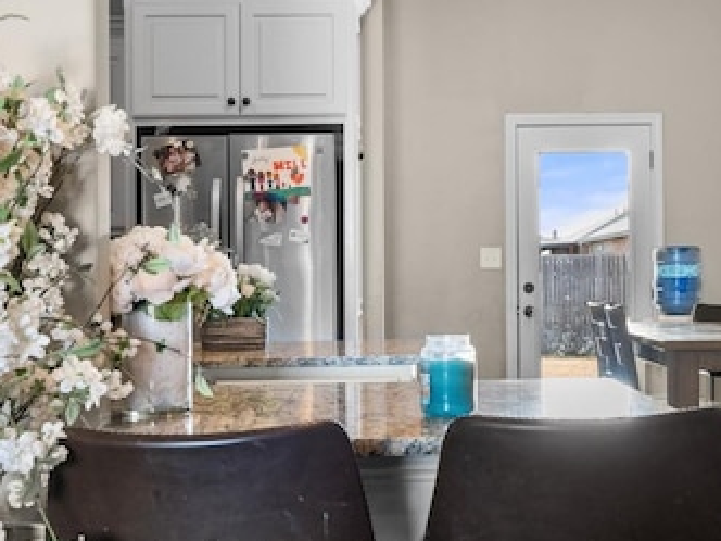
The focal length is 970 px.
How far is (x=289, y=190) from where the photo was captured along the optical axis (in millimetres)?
4362

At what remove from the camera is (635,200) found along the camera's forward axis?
562cm

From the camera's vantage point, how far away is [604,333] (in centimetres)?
403

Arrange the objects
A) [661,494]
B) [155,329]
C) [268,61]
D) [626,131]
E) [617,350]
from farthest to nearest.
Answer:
[626,131], [268,61], [617,350], [155,329], [661,494]

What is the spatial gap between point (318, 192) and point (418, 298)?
1.50 m

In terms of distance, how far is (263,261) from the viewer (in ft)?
14.3

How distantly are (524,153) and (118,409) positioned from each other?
4.23 meters

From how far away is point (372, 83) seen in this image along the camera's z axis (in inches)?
198

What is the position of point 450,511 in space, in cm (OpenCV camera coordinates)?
(12, 32, 130)

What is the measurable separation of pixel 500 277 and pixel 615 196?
0.84 m

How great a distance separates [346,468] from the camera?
4.23 ft

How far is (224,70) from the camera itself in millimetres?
4519

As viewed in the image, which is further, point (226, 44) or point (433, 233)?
point (433, 233)

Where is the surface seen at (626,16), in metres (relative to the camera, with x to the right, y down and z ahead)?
(1.56, -1.49, 5.61)

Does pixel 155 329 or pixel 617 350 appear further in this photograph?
pixel 617 350

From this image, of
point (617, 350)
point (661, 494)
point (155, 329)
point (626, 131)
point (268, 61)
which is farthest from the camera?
point (626, 131)

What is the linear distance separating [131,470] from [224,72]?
3.46 m

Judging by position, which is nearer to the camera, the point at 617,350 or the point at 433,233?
the point at 617,350

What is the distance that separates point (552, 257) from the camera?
566 cm

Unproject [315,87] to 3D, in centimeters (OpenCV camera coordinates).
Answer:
(-20, -82, 447)

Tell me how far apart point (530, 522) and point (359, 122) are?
3.64 metres

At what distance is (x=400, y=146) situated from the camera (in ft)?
18.7

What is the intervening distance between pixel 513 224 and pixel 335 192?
1648 mm
